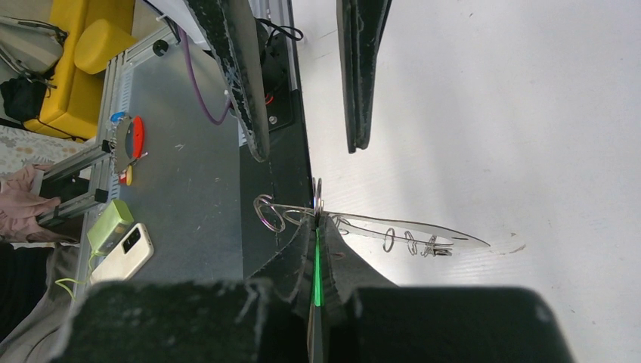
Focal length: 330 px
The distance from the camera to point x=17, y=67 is 2.05 m.
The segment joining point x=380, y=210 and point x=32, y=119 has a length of 2.54 m.
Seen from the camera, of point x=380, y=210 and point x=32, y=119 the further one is point x=32, y=119.
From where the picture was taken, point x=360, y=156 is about 0.47 m away.
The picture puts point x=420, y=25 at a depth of 0.48 m.
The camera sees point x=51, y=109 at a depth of 2.01 m.
